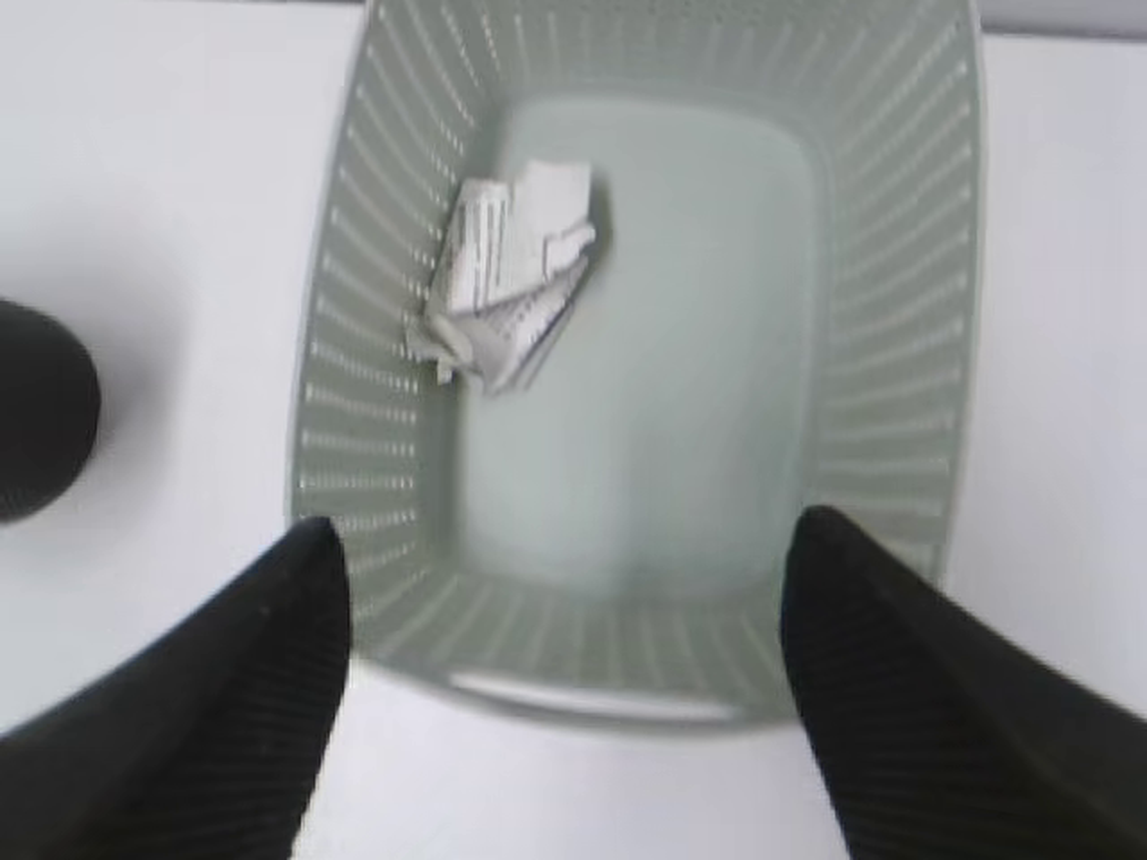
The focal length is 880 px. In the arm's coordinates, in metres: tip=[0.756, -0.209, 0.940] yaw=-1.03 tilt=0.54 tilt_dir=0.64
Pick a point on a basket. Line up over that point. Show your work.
Basket: pixel (567, 545)
Spot straight below the gripper: (587, 533)
Offset right in the image ≈ -0.006 m
Offset up in the image ≈ -0.004 m
Image right, in the arm's axes = (cos(yaw), sin(yaw)) = (cos(-1.03), sin(-1.03)) = (0.515, -0.857)
Image up, in the arm's axes = (-sin(yaw), cos(yaw)) = (0.857, 0.515)
Move = offset right × image right + offset up × image up = -0.006 × (0.515, -0.857) + (-0.004) × (0.857, 0.515) = (-0.007, 0.003) m
Target = tip + move = (0.756, -0.209) + (-0.007, 0.003) = (0.749, -0.206) m
Distance to move = √((-0.007)² + 0.003²) = 0.008 m
Lined up already (within 0.02 m)? 0.008 < 0.02, so yes
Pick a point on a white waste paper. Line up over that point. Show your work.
White waste paper: pixel (511, 267)
Spot straight below the gripper: (587, 533)
Offset right in the image ≈ -0.023 m
Offset up in the image ≈ 0.082 m
Image right, in the arm's axes = (cos(yaw), sin(yaw)) = (cos(-1.03), sin(-1.03)) = (0.515, -0.857)
Image up, in the arm's axes = (-sin(yaw), cos(yaw)) = (0.857, 0.515)
Move = offset right × image right + offset up × image up = -0.023 × (0.515, -0.857) + 0.082 × (0.857, 0.515) = (0.058, 0.062) m
Target = tip + move = (0.756, -0.209) + (0.058, 0.062) = (0.814, -0.147) m
Distance to move = √(0.058² + 0.062²) = 0.085 m
Lined up already (within 0.02 m)? 0.085 ≥ 0.02, so no
